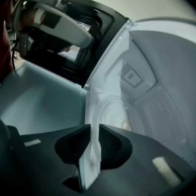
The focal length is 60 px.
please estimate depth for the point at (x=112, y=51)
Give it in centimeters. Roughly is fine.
~11 cm.

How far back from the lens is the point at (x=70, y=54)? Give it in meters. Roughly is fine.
~0.13 m.

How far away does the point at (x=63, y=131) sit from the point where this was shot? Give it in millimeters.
~66 mm.

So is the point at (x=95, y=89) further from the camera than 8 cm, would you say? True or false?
True.

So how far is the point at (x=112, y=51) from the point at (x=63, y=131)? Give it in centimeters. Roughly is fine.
~18 cm.

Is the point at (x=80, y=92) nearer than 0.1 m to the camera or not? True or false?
False.

